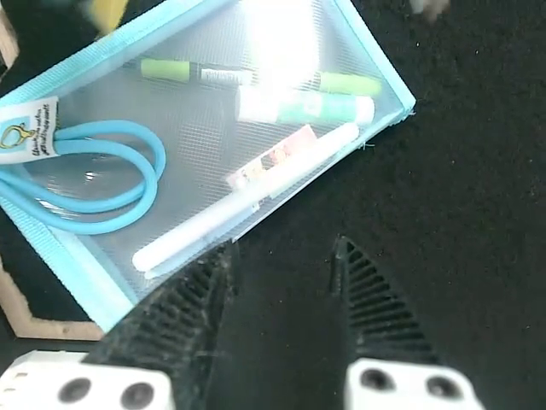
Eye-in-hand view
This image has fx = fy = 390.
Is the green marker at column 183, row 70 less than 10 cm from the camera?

No

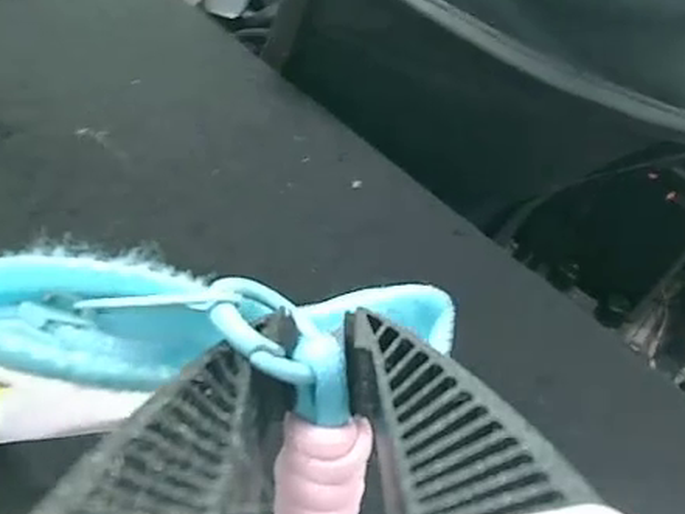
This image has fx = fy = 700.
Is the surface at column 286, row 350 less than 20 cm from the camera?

Yes

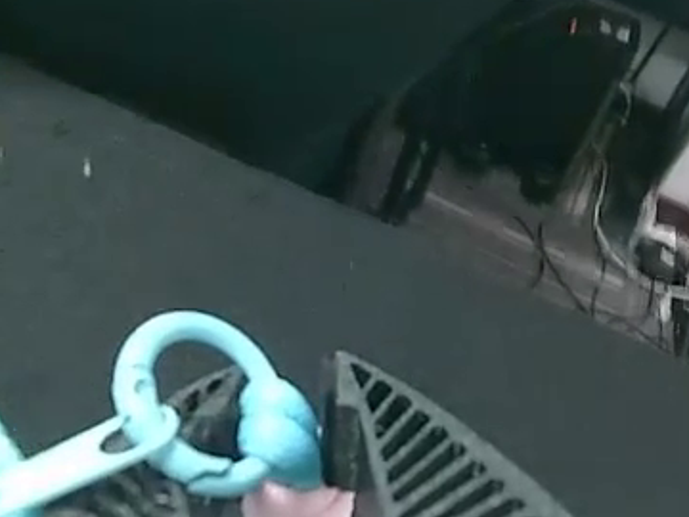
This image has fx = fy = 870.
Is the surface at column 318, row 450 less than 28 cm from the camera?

Yes

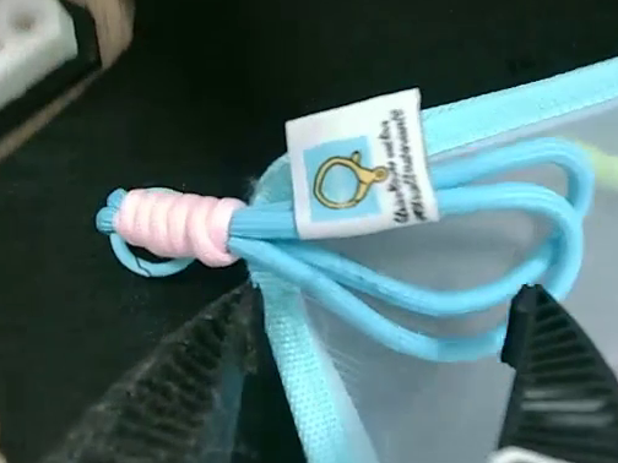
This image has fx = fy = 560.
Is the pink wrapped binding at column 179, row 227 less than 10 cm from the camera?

No

